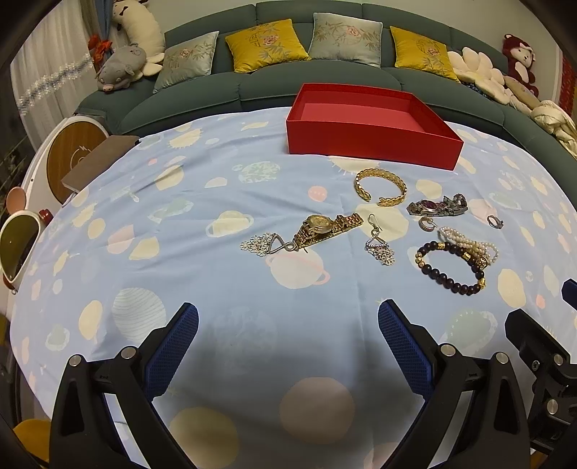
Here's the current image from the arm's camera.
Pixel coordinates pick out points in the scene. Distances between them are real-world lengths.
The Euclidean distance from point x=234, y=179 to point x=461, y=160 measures 346 mm.
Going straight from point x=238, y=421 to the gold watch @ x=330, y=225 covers 167 mm.
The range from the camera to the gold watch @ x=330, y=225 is 188 mm.
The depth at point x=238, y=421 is 106 mm.
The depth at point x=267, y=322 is 150 mm.
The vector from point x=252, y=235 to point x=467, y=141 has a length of 454 mm.
